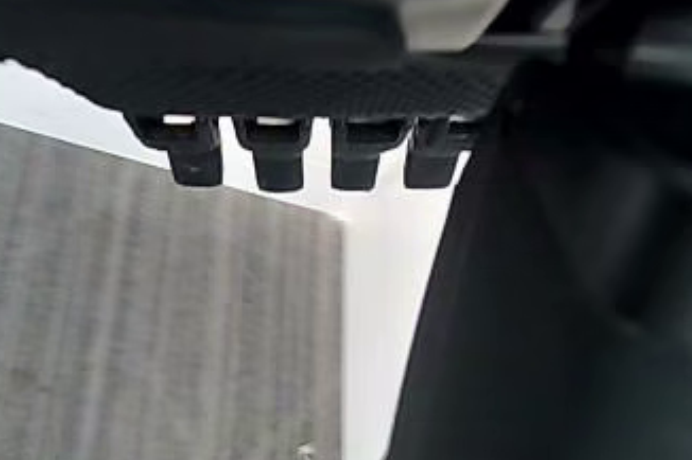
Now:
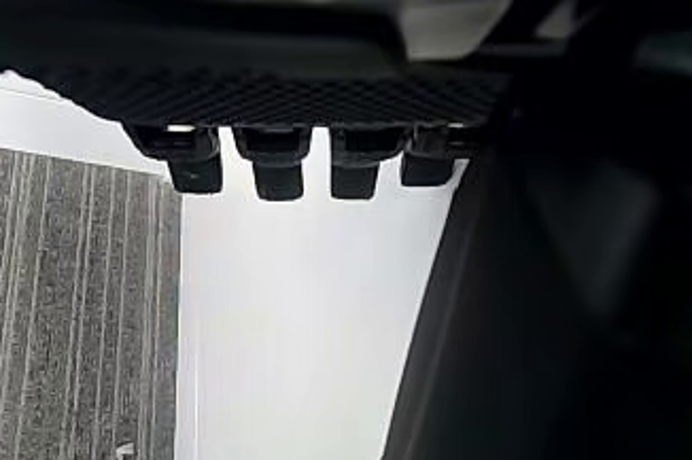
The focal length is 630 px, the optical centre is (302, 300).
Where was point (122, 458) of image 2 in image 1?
[305, 456]
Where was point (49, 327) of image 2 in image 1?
[247, 338]
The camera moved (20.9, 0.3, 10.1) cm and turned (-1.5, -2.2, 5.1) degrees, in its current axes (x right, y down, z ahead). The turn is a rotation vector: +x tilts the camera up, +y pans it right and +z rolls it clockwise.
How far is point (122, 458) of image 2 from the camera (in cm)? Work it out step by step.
Match in image 1: (305, 456)
Lens distortion: small
Without the rotation = (305, 456) rotated by (1.5, 2.2, -5.1) degrees = (342, 437)
Shift in x = 342 - 122 = 220 px
Pixels from centre = 342 - 302 = 40 px
Depth = (focal length × move right - pixels from centre × move ahead) / shift = (630 × 20.9 - 40 × 10.1) / 220 = (13167 - 404) / 220 = 12763 / 220 = 58.0 cm
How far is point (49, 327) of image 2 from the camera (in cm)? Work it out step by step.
Match in image 1: (247, 338)
Lens distortion: small
Without the rotation = (247, 338) rotated by (1.5, 2.2, -5.1) degrees = (274, 325)
Shift in x = 274 - 49 = 225 px
Pixels from centre = 274 - 302 = -28 px
Depth = (focal length × move right - pixels from centre × move ahead) / shift = (630 × 20.9 - (-28) × 10.1) / 225 = (13167 - (-282.8)) / 225 = 13449.8 / 225 = 59.8 cm
